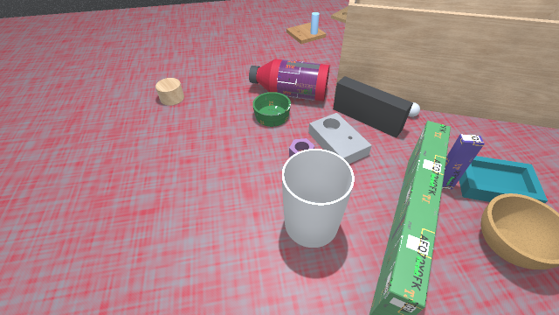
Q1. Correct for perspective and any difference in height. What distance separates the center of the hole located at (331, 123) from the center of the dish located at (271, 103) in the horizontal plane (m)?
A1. approx. 0.10 m

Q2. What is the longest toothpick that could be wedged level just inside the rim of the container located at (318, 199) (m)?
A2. approx. 0.07 m

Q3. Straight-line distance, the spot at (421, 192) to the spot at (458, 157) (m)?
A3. approx. 0.09 m

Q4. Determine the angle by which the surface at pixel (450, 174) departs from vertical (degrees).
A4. approx. 0 deg

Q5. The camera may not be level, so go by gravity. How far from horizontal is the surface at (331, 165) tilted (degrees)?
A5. approx. 89 deg

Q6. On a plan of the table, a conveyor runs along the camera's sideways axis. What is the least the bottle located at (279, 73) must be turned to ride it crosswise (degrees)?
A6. approx. 76 deg

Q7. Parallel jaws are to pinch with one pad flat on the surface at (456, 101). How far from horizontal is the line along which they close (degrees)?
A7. approx. 0 deg

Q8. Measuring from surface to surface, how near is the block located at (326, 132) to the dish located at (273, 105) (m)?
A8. approx. 0.04 m

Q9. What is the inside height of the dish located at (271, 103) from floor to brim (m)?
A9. approx. 0.02 m

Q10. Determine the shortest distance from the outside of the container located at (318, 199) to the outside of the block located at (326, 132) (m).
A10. approx. 0.07 m

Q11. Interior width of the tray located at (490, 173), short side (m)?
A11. approx. 0.04 m

